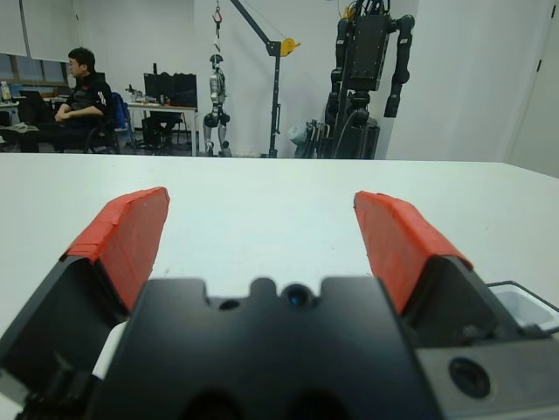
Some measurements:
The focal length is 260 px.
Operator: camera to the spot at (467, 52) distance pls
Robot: 2.16 meters
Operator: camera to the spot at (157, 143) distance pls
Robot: 3.04 meters
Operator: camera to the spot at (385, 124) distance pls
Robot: 2.40 meters
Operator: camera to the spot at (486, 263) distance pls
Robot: 0.26 meters
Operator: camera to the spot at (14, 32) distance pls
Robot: 2.56 meters
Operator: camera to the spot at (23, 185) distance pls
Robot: 0.42 meters
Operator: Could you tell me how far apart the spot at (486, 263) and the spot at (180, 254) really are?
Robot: 0.31 meters
